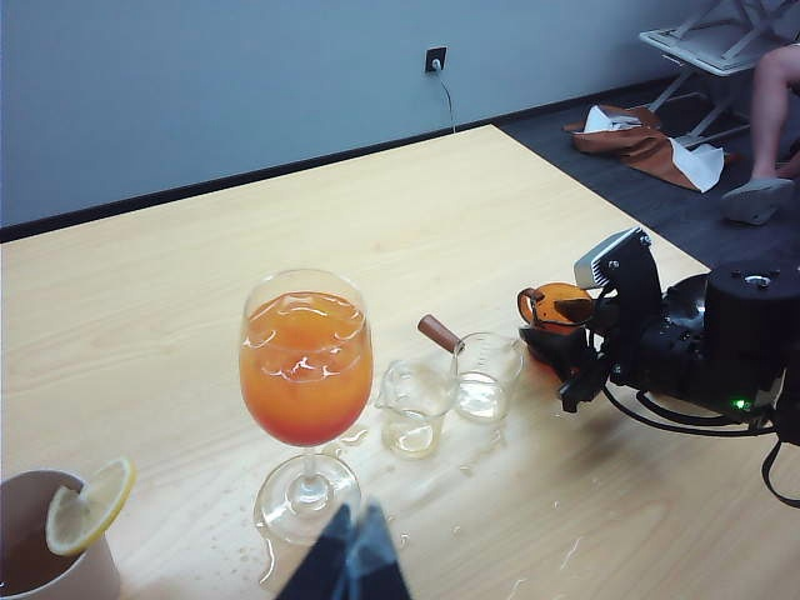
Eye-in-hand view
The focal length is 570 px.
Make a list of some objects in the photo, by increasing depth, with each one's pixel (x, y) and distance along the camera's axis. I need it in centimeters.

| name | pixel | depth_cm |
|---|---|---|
| wine glass | [305, 354] | 29.4 |
| lemon slice | [75, 520] | 31.5 |
| white cup | [28, 569] | 34.8 |
| black power outlet | [439, 53] | 228.5 |
| gray shoe | [753, 203] | 242.0 |
| folding chair | [730, 49] | 261.6 |
| brown bag | [644, 148] | 262.8 |

